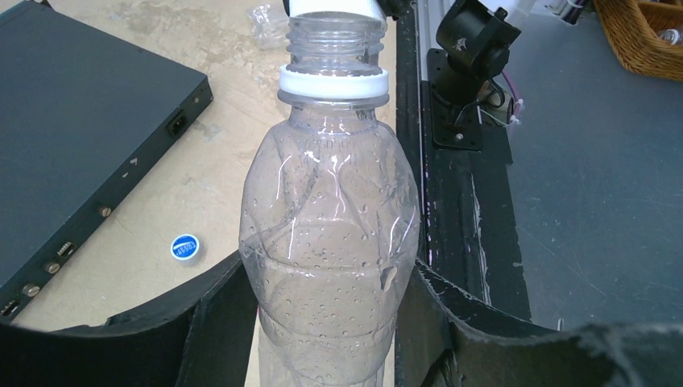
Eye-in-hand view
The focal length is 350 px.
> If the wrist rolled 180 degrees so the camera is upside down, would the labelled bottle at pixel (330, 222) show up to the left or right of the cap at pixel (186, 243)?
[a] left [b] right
a
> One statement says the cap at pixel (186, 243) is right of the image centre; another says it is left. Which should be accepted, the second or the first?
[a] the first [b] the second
b
